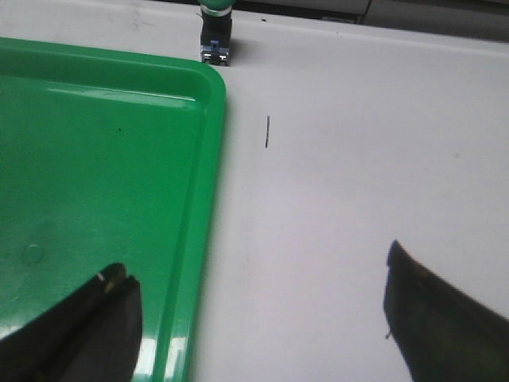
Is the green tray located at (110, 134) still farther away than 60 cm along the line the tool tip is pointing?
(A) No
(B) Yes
A
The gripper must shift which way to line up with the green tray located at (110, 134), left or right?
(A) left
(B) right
A
